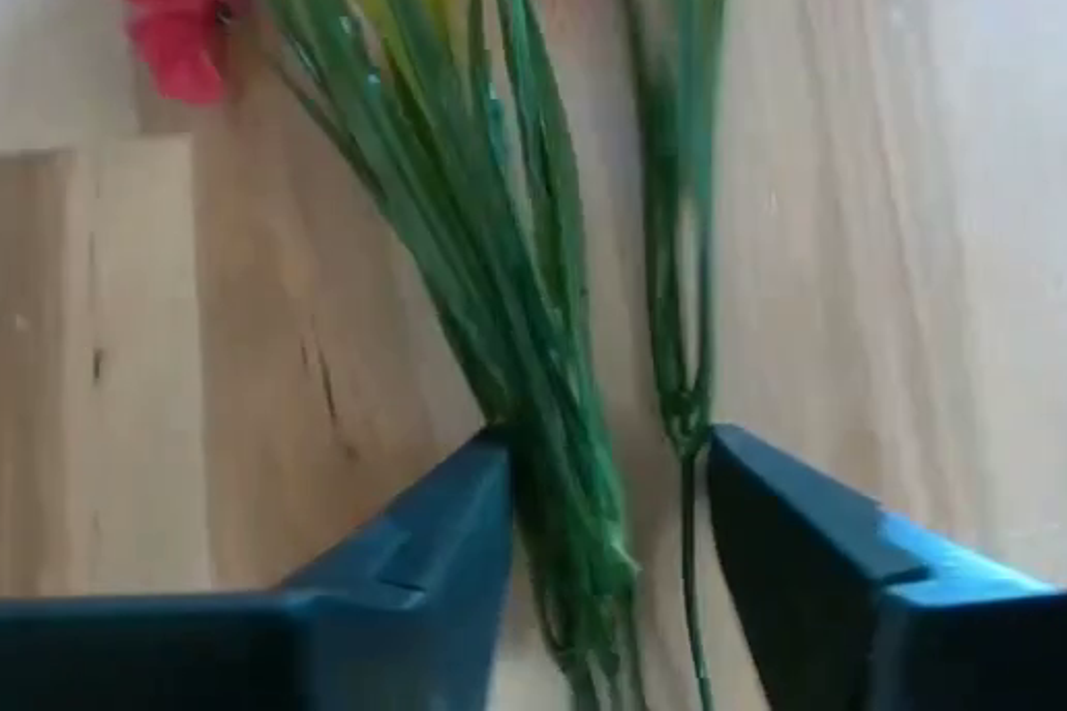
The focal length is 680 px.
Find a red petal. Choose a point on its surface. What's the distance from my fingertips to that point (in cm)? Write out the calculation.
Where the fingertips would meet: at (625, 454), depth ≈ 10.9 cm
Red petal: at (176, 38), depth ≈ 11.2 cm
Ahead = object depth - fingertip depth = 11.2 - 10.9 = 0.3 cm
Right of the fingertips ≈ -7.5 cm
Down from the fingertips ≈ -6.9 cm
Distance = √(ahead² + right² + down²) = √(0.3² + (-7.5)² + (-6.9)²) = 10.2 cm
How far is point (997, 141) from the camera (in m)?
0.109
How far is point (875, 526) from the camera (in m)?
0.071
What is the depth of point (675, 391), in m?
0.106
